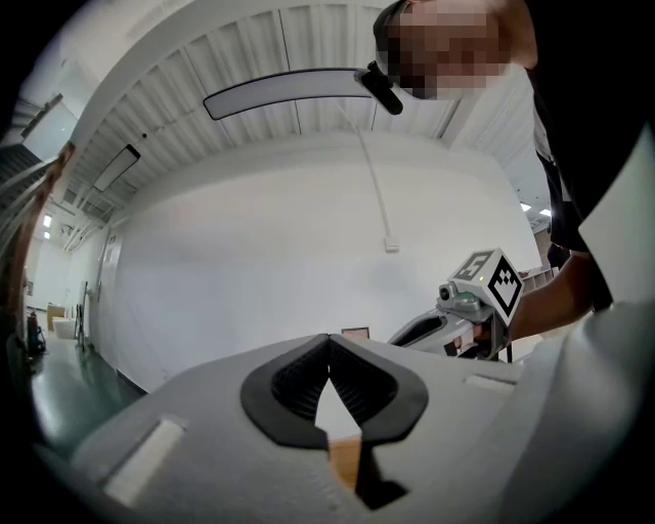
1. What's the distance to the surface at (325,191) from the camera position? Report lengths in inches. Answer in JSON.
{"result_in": 45}
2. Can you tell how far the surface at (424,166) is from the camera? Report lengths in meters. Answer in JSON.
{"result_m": 1.22}
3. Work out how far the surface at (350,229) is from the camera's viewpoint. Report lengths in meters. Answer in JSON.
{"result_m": 1.04}
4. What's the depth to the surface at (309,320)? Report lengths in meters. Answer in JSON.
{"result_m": 0.88}
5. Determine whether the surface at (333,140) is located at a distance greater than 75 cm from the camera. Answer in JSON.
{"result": true}
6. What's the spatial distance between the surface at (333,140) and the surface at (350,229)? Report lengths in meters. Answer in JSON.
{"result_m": 1.05}
